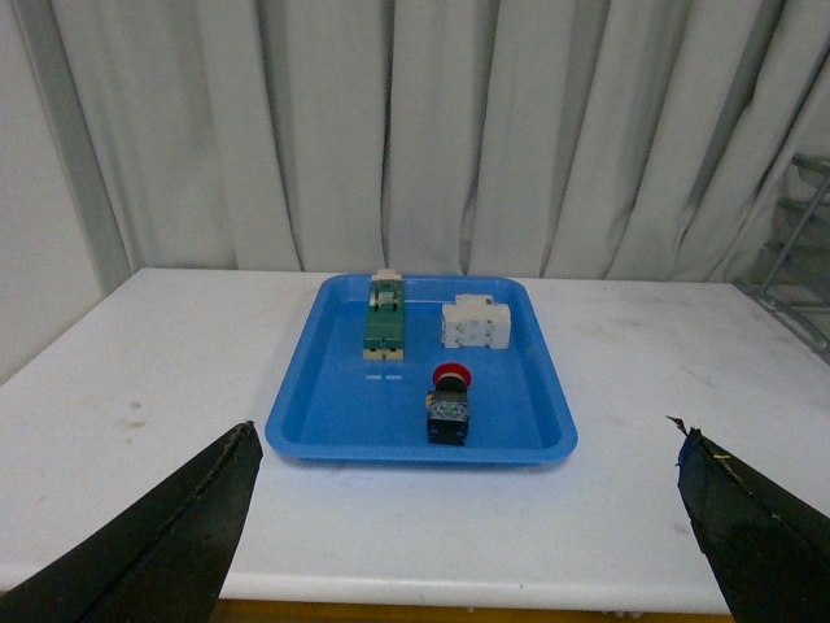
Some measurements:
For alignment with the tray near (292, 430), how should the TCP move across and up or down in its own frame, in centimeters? left: 11.5 centimeters / down: 24.0 centimeters
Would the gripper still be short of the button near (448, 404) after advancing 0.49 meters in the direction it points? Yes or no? no
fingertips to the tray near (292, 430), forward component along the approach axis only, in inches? about 10.4 inches
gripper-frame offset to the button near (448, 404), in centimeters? right: 2.1 centimeters / down: 22.5 centimeters / forward: 28.1 centimeters
